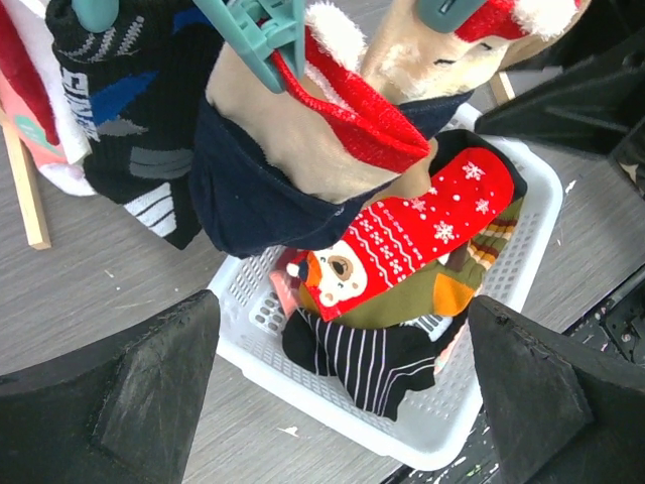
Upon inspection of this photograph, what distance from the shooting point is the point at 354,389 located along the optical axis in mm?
409

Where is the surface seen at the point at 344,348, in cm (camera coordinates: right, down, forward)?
(2.1, 10.1, 41.3)

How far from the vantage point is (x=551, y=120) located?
230 millimetres

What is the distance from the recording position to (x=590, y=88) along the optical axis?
210 mm

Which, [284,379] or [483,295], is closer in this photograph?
[483,295]

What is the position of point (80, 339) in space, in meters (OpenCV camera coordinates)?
(-0.235, 0.095, 0.434)

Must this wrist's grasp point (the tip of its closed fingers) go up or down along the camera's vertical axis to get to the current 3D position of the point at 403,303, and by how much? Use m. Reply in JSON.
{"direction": "down", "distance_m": 0.042}

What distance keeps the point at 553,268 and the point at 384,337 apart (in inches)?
11.67

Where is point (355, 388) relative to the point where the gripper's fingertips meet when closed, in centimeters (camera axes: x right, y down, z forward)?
(2.4, 12.0, 26.0)

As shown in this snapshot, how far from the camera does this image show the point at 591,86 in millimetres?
209

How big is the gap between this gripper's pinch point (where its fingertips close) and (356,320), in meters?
0.28

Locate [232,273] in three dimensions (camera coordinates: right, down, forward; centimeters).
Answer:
(-7.6, 2.7, 37.4)

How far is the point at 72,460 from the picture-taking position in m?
0.07

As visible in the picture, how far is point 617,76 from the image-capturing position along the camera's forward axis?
20.0 cm

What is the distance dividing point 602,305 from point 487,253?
0.758ft

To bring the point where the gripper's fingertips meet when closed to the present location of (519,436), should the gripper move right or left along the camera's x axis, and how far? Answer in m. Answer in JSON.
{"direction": "right", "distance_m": 0.040}

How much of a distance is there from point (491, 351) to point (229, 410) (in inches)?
15.05

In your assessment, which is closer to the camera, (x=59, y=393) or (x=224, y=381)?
(x=59, y=393)

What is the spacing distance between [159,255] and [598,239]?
1.891 ft

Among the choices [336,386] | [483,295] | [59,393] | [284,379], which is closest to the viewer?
[59,393]

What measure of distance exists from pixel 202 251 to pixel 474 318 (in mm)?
384

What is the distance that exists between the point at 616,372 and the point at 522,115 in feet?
0.63

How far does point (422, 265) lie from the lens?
1.380 ft

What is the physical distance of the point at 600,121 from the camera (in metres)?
0.23

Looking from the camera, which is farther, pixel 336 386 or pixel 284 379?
pixel 336 386

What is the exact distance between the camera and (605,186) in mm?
618

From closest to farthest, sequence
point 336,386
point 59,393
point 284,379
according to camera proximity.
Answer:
point 59,393
point 284,379
point 336,386
